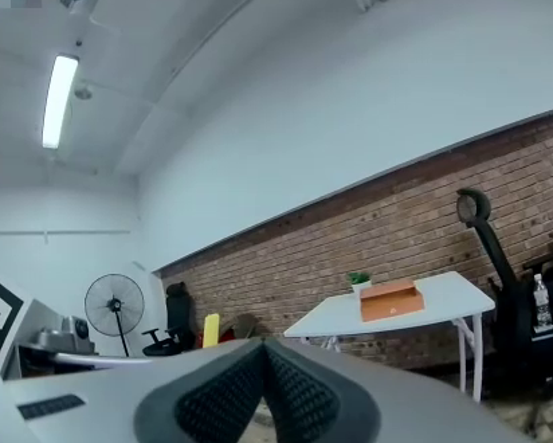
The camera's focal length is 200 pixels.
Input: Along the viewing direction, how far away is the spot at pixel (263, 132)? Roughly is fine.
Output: 173 cm
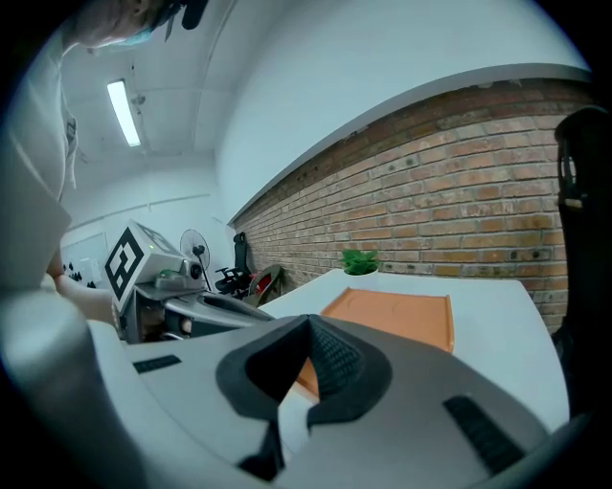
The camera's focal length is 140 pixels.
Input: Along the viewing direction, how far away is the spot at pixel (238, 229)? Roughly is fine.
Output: 267 cm
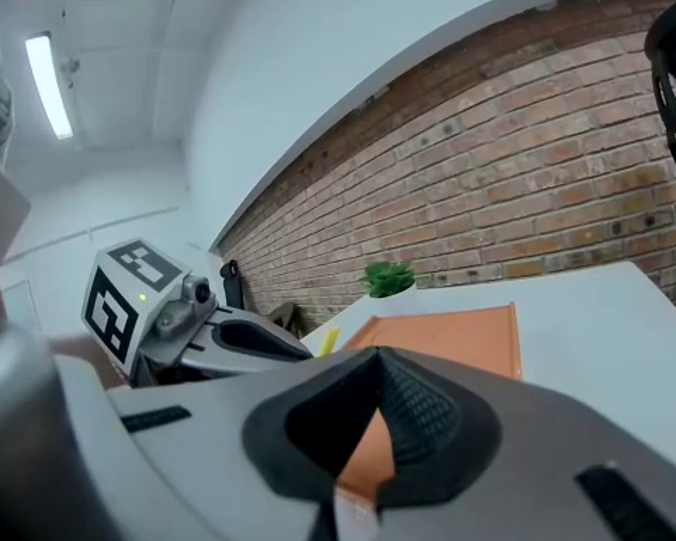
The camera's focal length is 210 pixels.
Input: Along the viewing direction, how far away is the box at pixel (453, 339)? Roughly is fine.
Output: 25 cm
